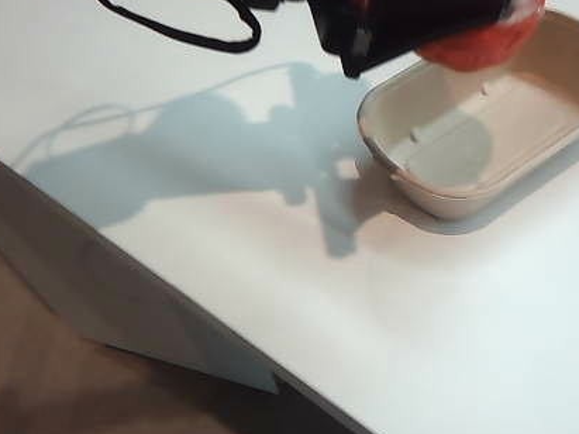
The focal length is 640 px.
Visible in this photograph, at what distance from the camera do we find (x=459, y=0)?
276mm

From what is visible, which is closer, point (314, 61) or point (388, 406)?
point (388, 406)

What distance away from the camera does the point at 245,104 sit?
0.495 meters

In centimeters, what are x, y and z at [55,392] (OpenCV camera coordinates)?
(-42.3, 31.9, 118.6)

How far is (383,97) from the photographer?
1.388 feet

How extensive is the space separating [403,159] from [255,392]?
2.603 feet

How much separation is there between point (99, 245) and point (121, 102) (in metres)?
0.124

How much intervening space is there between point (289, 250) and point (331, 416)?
0.108m

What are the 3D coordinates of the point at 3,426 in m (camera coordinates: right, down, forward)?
(-0.504, 0.371, 1.162)

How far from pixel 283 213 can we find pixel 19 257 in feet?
2.013

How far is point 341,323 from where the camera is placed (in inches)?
14.97

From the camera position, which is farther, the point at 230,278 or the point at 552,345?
the point at 230,278

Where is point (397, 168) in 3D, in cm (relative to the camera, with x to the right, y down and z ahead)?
(6.5, -2.9, 38.2)

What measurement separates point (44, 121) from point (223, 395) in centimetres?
75.0

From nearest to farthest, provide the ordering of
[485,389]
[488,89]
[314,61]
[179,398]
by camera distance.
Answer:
[485,389]
[488,89]
[314,61]
[179,398]

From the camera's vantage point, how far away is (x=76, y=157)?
1.578ft

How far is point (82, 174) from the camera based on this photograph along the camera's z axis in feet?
1.545

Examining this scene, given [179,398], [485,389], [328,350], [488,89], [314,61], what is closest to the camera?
[485,389]

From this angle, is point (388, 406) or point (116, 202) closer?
point (388, 406)

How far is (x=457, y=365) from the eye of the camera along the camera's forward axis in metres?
0.357

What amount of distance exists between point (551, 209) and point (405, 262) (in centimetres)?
10.5

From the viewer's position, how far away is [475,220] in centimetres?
41.3

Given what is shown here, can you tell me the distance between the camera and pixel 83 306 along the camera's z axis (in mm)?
1022
